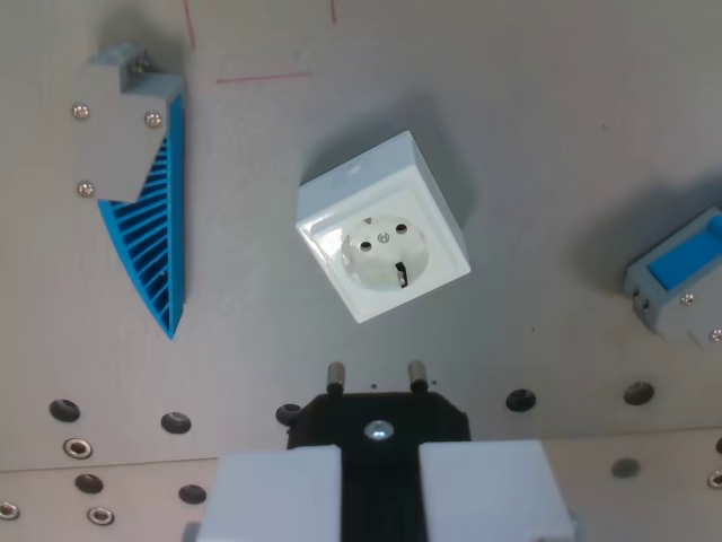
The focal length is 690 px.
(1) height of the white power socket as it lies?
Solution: I'd say 50 mm.
